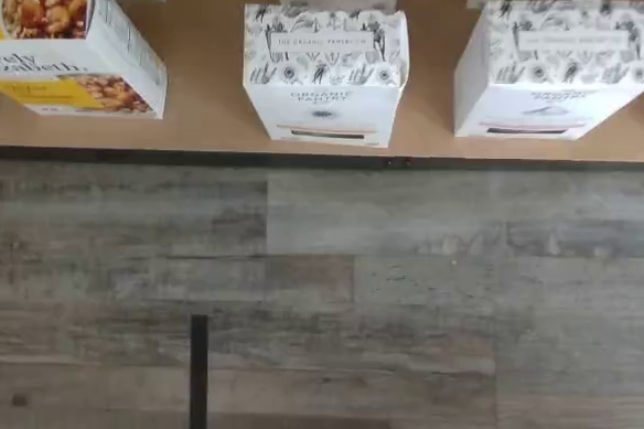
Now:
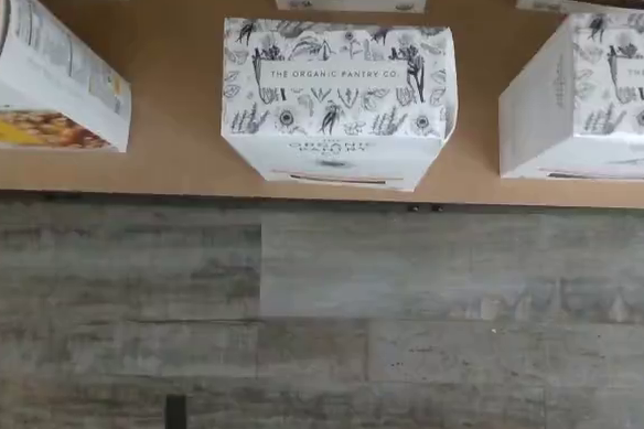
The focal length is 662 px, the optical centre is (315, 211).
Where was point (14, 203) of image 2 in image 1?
[69, 164]
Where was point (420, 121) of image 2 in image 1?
[383, 74]
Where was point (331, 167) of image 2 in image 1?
[321, 117]
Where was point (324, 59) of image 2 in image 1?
[315, 31]
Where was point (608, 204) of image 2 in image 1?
[538, 156]
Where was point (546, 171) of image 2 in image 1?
[485, 126]
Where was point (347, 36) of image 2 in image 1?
[331, 16]
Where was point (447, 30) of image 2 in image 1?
[400, 11]
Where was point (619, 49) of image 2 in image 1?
[520, 24]
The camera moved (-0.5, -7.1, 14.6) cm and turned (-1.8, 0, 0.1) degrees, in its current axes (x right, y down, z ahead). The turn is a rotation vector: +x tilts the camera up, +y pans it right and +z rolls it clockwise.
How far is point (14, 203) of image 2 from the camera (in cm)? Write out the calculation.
Match in image 1: (69, 164)
Lens distortion: small
Corrected for the turn = (69, 164) rotated by (1.8, 0, -0.1) degrees = (68, 143)
Disparity in y = 143 - 203 = -60 px
Pixels from centre = 143 - 211 = -68 px
Depth = (focal length · move down - pixels from centre · move ahead) / disparity = (662 · (-7.1) - (-68) · 14.6) / (-60) = (-4700.2 - (-992.8)) / (-60) = -3707.4 / (-60) = 61.8 cm
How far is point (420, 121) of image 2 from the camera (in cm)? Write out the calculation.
Match in image 1: (383, 74)
Lens distortion: small
Corrected for the turn = (383, 74) rotated by (1.8, 0, -0.1) degrees = (383, 52)
Disparity in y = 52 - 121 = -69 px
Pixels from centre = 52 - 211 = -159 px
Depth = (focal length · move down - pixels from centre · move ahead) / disparity = (662 · (-7.1) - (-159) · 14.6) / (-69) = (-4700.2 - (-2321.4)) / (-69) = -2378.8 / (-69) = 34.5 cm
